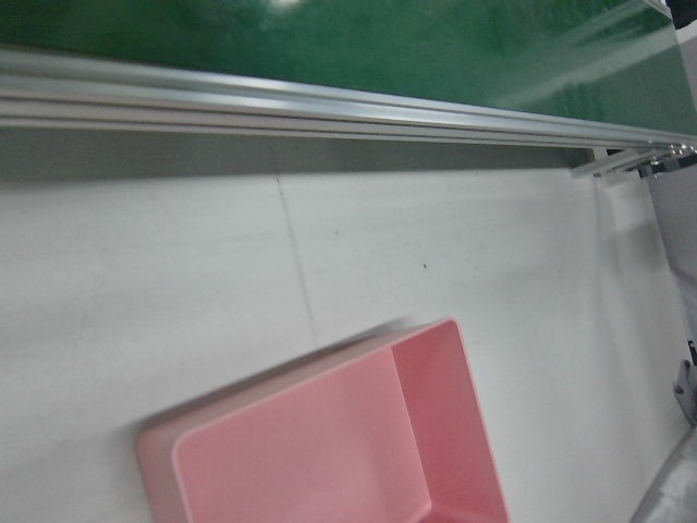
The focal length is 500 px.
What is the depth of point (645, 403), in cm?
109.6
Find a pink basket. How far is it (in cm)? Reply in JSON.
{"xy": [368, 435], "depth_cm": 56.6}
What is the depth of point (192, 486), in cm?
42.9
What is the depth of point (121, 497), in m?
0.395
